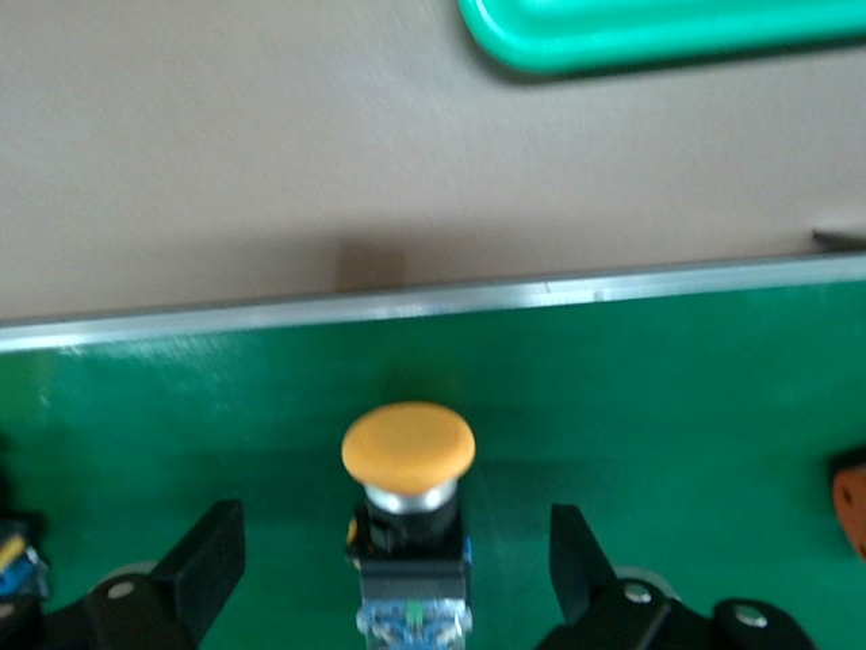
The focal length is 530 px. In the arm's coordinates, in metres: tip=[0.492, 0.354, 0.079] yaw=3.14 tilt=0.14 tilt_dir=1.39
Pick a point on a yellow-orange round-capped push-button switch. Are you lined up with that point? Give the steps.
Yellow-orange round-capped push-button switch: at (406, 509)
Where the gripper would land: (404, 500)
Gap right in the picture ~ 0.001 m
Gap up in the picture ~ -0.004 m
Picture right, in the arm's axes = (cos(yaw), sin(yaw)) = (cos(3.14), sin(3.14)) = (-1.000, 0.002)
Picture up, in the arm's axes = (-sin(yaw), cos(yaw)) = (-0.002, -1.000)
Move = gap right * picture right + gap up * picture up = 0.001 * (-1.000, 0.002) + (-0.004) * (-0.002, -1.000) = (-0.001, 0.004) m
New position = tip + move = (0.492, 0.354) + (-0.001, 0.004) = (0.491, 0.358) m
Distance to move = sqrt((-0.001)**2 + 0.004**2) = 0.004 m
Lined up (within 0.02 m)? 0.004 < 0.02, so yes
